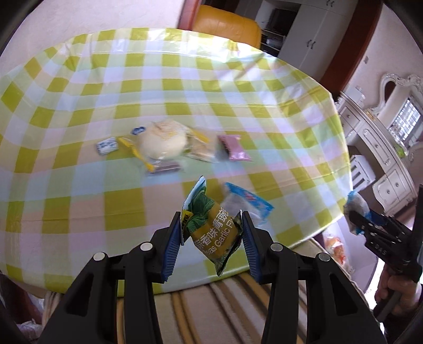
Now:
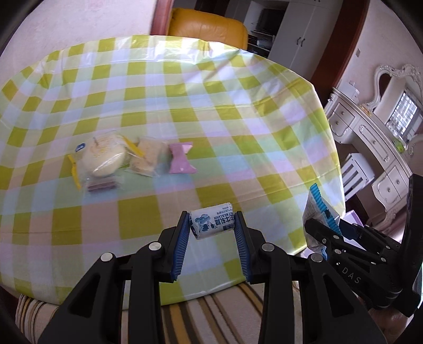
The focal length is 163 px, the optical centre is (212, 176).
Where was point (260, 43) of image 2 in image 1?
[269, 42]
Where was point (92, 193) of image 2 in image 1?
[154, 175]
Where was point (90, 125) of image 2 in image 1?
[131, 110]
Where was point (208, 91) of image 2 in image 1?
[240, 90]
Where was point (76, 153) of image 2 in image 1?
[135, 136]
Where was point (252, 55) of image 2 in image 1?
[275, 59]
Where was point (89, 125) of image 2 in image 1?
[130, 110]
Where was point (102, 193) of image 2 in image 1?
[164, 175]
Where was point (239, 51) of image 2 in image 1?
[264, 54]
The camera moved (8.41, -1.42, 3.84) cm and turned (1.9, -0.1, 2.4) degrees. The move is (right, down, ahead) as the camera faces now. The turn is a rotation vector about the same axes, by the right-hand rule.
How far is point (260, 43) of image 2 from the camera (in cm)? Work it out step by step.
In image 1: (269, 42)
Lens distortion: too large to triangulate
Estimated depth ≈ 193.0 cm
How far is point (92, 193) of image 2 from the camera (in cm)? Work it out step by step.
In image 1: (154, 175)
Lens distortion: too large to triangulate
Estimated depth ≈ 18.3 cm
